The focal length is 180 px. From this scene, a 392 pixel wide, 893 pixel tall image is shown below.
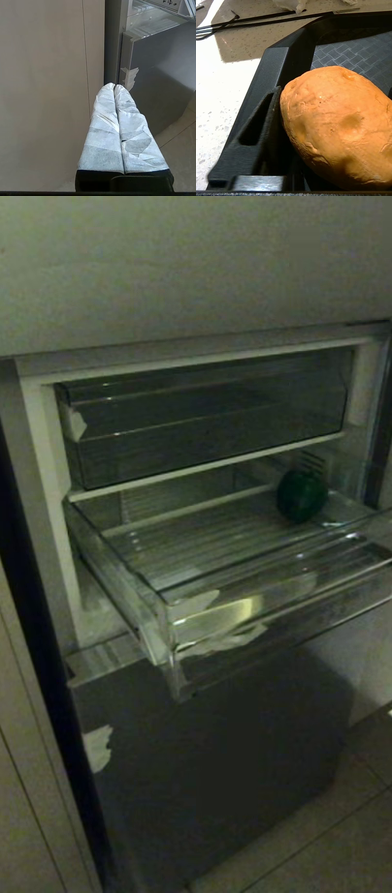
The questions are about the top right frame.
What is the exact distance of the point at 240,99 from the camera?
0.638 feet

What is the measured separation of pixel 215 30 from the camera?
0.922 feet

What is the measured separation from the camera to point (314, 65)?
0.606 feet

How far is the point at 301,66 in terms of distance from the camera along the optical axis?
0.170 m

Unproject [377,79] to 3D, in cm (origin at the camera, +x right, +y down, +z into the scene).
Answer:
(7.8, -1.7, 15.3)

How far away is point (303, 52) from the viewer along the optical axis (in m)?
0.175

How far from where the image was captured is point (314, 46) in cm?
19.7

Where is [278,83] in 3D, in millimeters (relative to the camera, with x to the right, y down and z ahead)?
(-11, -12, 140)

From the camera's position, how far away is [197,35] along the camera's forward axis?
28.8 cm

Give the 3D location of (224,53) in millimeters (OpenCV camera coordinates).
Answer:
(-89, -57, 244)

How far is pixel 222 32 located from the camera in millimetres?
272

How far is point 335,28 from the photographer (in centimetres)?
20.0
